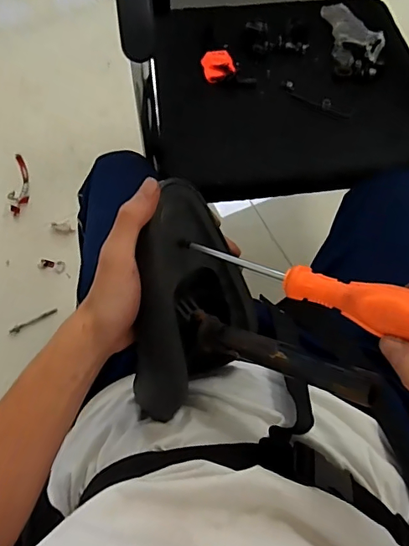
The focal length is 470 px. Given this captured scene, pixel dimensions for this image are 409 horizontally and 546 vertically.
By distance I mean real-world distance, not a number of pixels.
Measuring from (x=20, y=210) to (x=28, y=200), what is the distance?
34 mm

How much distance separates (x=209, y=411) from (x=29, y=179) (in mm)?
1025

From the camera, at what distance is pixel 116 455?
1.327ft

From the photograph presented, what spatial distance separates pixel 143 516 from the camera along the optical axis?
1.024ft

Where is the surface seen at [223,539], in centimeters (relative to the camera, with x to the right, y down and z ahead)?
(1.3, 17.5, 31.3)

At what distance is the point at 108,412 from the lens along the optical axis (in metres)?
0.447

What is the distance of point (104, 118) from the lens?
1.317 metres

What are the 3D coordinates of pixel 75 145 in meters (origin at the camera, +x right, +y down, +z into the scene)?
(-0.350, -0.348, 1.289)

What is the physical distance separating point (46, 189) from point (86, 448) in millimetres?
938

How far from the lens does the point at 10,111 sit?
1.348 metres

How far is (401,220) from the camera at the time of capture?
60.5 centimetres

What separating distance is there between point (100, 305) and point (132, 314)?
0.026 metres

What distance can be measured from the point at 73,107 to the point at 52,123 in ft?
0.248

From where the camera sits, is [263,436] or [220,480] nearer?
[220,480]

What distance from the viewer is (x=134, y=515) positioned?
0.313 metres

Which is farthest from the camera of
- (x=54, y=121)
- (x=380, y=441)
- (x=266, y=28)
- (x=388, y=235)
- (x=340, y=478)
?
(x=54, y=121)

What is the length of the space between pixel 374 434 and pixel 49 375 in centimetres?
28.4

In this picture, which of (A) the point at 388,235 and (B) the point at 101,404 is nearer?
(B) the point at 101,404

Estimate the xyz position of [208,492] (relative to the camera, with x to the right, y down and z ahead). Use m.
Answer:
(0.003, 0.149, 0.323)

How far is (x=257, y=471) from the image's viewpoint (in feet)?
1.074

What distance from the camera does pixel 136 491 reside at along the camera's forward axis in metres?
0.326

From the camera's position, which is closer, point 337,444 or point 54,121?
point 337,444

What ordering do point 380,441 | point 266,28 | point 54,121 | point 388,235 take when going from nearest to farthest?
point 380,441, point 388,235, point 266,28, point 54,121
